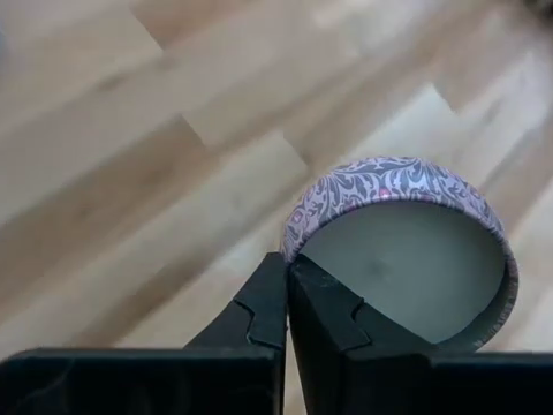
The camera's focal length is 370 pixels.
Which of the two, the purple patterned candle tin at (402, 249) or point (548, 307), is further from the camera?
point (548, 307)
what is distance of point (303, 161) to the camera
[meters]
0.261
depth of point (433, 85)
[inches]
12.7
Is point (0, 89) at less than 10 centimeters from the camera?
No
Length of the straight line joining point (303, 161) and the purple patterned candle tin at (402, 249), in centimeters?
15.7
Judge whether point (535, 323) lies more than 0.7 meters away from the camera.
No
